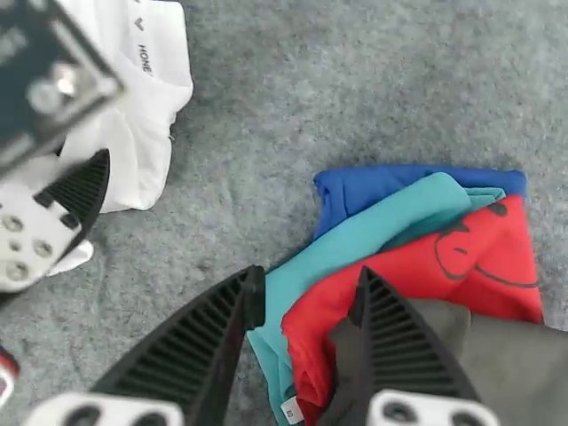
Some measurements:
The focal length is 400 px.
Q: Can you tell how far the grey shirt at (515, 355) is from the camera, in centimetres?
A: 20.3 centimetres
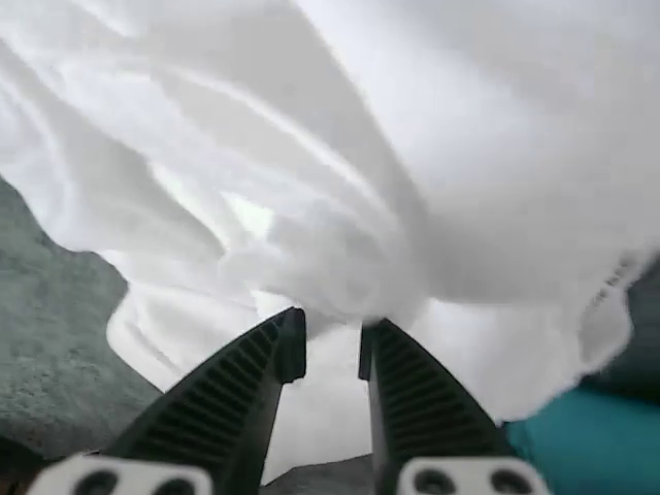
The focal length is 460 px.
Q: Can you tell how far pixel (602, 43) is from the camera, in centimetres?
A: 9.9 centimetres
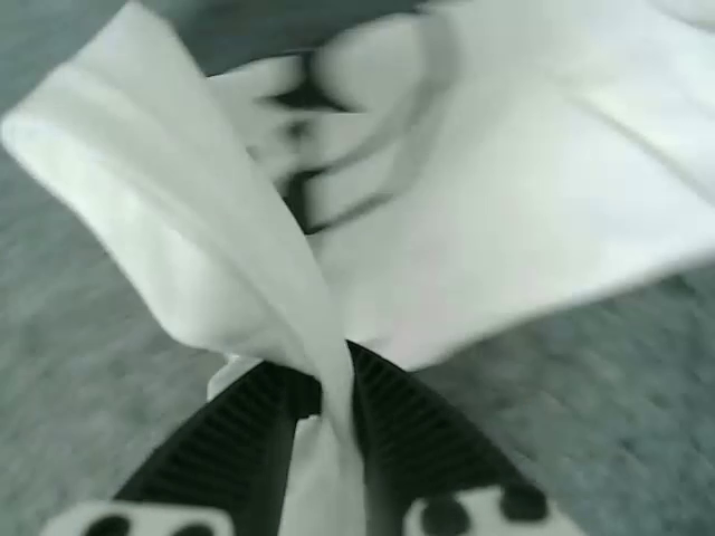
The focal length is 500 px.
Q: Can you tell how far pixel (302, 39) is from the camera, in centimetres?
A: 19.1 centimetres
